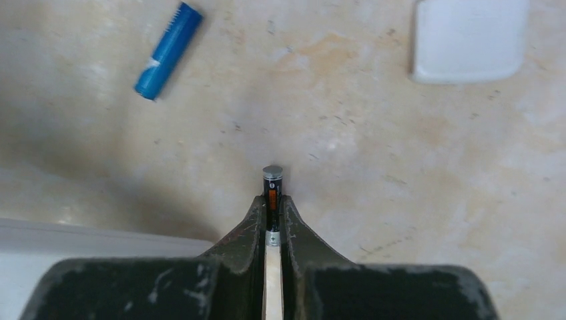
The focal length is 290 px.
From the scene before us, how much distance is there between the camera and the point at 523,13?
0.422 ft

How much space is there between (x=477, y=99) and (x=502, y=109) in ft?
0.048

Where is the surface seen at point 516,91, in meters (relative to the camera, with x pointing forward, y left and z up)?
(0.141, -0.115, 0.035)

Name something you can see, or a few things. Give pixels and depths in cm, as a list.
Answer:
- dark brown-black battery [272,189]: 14.1 cm
- blue battery [168,50]: 11.8 cm

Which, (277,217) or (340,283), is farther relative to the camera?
(277,217)

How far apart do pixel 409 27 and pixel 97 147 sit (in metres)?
0.157

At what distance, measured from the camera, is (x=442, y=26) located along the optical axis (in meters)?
0.125

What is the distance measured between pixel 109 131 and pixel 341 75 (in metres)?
0.113

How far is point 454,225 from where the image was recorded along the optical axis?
16.5 cm

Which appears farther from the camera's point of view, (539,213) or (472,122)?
(539,213)

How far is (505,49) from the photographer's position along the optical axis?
130 millimetres

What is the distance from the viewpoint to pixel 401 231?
0.537 ft

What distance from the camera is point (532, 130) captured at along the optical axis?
148mm

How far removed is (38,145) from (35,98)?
0.023m

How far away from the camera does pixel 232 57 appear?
0.129 m

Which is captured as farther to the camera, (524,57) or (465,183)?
(465,183)

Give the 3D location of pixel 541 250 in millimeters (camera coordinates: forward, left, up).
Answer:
(174, -157, -54)

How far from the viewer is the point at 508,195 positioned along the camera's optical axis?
6.30 inches
